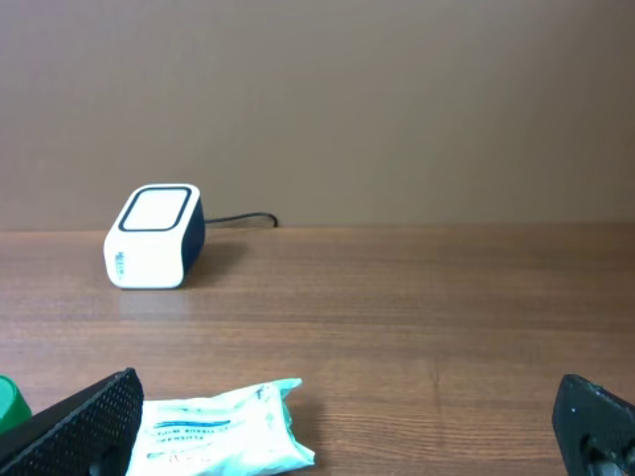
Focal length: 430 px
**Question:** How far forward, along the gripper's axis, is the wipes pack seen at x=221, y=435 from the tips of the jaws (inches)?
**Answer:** 4.8 inches

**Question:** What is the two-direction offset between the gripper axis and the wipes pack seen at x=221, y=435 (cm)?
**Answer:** left 8.1 centimeters and down 15.7 centimeters

